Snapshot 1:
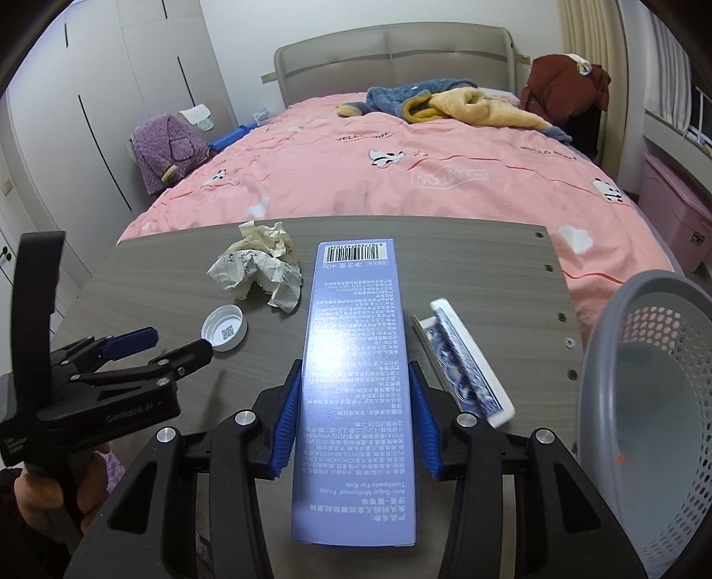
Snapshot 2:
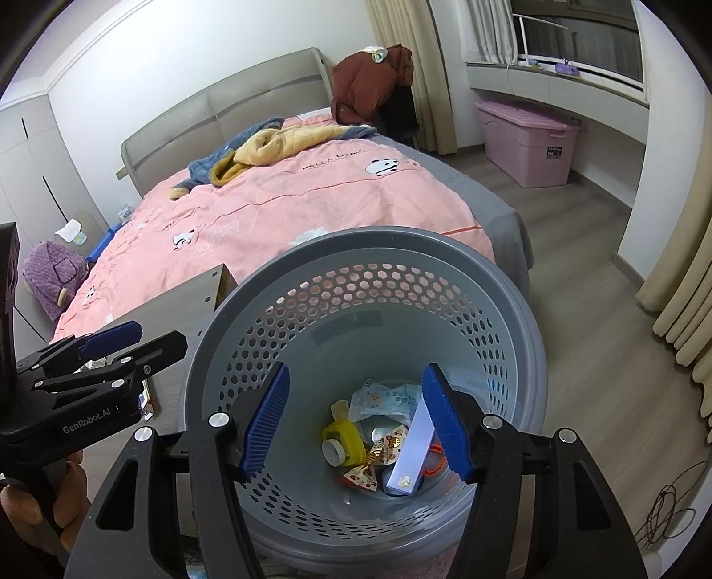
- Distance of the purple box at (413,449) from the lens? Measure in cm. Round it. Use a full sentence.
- The camera is separated from the purple box at (413,449) by 29 cm.
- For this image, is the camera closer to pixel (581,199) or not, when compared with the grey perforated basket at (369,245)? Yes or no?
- no
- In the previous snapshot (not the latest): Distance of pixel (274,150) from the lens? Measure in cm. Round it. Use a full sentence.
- Pixel (274,150) lies at roughly 80 cm from the camera.
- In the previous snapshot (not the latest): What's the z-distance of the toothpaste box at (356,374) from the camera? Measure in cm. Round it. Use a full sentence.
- In camera coordinates, the toothpaste box at (356,374) has a depth of 10 cm.
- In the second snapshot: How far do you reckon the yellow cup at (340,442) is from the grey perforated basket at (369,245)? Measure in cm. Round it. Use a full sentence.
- Going straight from the yellow cup at (340,442) to the grey perforated basket at (369,245) covers 26 cm.
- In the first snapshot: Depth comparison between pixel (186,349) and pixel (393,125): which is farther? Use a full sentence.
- Comparing pixel (393,125) and pixel (186,349), the more distant object is pixel (393,125).
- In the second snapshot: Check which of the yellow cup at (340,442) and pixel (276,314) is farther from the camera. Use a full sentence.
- Of the two, the yellow cup at (340,442) and pixel (276,314), the farther is the yellow cup at (340,442).
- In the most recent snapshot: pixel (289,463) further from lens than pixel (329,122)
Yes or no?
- no
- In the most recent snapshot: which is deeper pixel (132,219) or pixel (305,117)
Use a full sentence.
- Between pixel (305,117) and pixel (132,219), the one that lies farther from the camera is pixel (305,117).
